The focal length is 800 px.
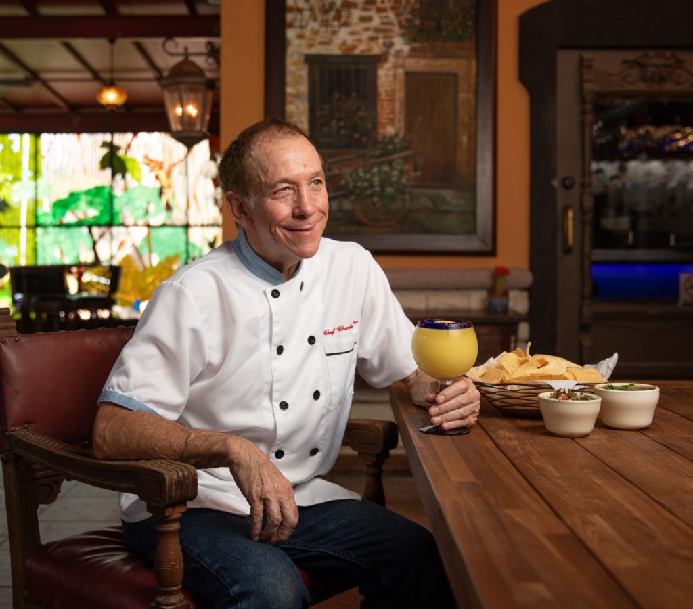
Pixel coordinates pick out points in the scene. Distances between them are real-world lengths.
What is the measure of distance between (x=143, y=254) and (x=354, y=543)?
1094 cm

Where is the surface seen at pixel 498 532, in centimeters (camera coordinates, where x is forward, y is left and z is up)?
(91, -17, -26)

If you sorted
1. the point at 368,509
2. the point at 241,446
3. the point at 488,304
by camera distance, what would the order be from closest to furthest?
the point at 241,446 → the point at 368,509 → the point at 488,304

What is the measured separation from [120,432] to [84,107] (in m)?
11.1

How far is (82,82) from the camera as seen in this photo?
10.5 meters

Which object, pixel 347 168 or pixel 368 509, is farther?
pixel 347 168

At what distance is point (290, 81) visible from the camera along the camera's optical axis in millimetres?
4090

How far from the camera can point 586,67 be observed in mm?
4145

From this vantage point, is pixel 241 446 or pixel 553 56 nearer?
pixel 241 446

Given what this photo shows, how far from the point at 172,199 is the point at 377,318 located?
10.7 meters

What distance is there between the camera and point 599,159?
173 inches

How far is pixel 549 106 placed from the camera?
13.6 feet

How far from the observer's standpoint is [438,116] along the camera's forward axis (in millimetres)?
4102

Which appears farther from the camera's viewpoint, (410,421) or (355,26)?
(355,26)

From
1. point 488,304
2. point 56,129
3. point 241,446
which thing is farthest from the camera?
point 56,129

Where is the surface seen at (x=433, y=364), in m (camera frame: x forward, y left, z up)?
(1.50, -0.16, -0.11)

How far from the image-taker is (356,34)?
13.4 ft

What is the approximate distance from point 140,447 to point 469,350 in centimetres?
62

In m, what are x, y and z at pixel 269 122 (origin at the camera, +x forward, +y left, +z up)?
(1.66, 0.16, 0.38)

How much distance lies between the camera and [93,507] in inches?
139

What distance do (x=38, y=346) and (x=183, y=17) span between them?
6.64 m

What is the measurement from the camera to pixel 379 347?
186cm

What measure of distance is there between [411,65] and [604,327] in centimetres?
174
